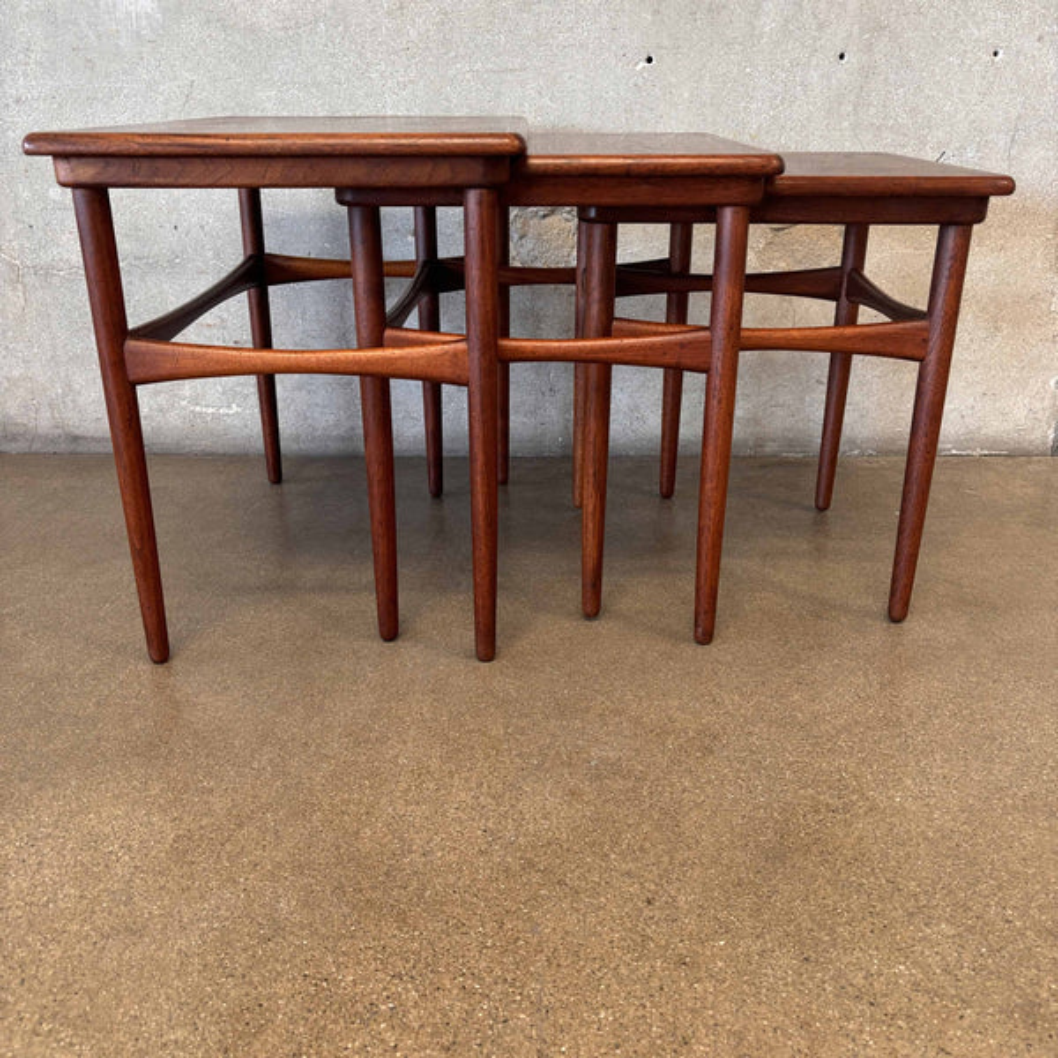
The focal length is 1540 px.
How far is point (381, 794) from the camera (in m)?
1.36
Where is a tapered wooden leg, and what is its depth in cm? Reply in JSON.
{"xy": [120, 402], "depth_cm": 148.8}
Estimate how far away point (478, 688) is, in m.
1.53
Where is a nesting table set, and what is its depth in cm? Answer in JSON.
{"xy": [484, 274], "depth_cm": 144.6}
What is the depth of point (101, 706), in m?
1.50
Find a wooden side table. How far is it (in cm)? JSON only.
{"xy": [295, 166], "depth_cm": 138.6}
